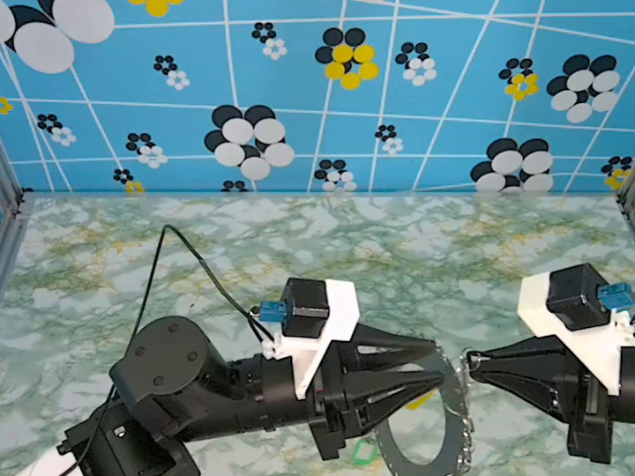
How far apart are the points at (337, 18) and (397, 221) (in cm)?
38.0
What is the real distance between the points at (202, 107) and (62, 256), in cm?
35.9
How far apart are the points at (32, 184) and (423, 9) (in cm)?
78.9
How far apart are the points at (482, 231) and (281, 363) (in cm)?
80.1
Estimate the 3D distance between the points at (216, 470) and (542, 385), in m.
0.556
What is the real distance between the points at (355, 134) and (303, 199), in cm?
15.8
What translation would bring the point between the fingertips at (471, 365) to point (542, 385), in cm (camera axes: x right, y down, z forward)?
3.5, 0.5, -5.3
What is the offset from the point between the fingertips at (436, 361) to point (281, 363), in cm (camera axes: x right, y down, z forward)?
-11.7, -0.3, -2.4
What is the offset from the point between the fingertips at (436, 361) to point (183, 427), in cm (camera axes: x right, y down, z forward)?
-19.2, 5.0, -0.2
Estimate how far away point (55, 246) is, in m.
1.160
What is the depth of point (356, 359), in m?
0.524
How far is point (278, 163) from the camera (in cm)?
121.2
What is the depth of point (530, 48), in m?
1.028
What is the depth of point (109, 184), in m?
1.252
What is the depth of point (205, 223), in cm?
118.8
